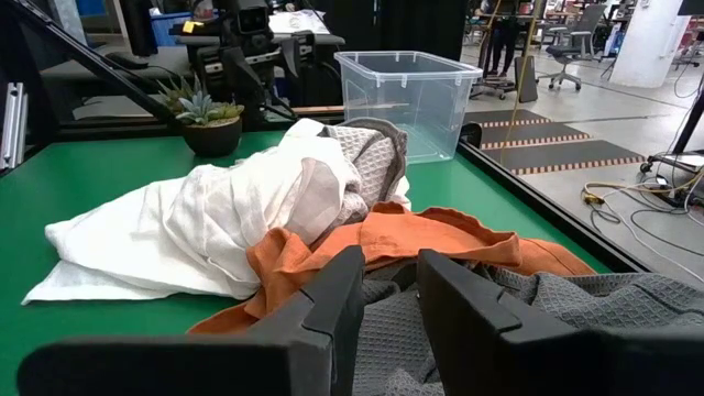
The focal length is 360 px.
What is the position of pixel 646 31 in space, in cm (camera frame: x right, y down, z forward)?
(399.9, -232.4, 487.0)

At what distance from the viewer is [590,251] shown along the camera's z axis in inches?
15.61

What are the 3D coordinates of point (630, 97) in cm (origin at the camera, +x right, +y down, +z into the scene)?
(389.7, -145.1, 500.7)

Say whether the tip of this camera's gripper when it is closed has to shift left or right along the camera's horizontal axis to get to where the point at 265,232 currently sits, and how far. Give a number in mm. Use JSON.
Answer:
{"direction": "left", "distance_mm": 84}

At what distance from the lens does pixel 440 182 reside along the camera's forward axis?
0.55m

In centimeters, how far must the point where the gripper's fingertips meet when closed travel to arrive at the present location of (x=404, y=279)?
14.3

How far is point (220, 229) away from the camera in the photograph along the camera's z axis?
0.32 m

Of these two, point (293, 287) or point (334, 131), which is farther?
point (334, 131)

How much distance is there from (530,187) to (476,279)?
480mm

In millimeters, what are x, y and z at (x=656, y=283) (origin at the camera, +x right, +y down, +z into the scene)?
(146, 41, 172)

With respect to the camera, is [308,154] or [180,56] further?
[180,56]

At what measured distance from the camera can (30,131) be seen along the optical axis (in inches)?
24.34

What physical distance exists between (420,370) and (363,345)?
0.119ft

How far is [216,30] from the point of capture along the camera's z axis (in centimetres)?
94.6

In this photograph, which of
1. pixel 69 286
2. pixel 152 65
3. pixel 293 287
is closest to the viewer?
pixel 293 287

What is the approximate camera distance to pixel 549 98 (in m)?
4.90

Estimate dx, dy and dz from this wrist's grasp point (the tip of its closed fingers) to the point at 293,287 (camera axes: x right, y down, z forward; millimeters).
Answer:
(-53, 41, 128)

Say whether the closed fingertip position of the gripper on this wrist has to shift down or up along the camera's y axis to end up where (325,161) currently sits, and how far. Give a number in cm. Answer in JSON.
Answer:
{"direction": "up", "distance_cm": 5.1}

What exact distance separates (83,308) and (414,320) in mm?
291

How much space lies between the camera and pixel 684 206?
2.33m

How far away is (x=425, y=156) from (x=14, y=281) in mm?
537

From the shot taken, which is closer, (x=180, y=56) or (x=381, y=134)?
(x=381, y=134)

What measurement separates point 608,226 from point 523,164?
0.91 metres

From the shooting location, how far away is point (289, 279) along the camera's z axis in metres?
0.23

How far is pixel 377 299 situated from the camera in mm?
239

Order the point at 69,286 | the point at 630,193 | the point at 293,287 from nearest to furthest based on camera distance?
the point at 293,287
the point at 69,286
the point at 630,193

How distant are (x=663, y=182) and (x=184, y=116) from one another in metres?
3.21
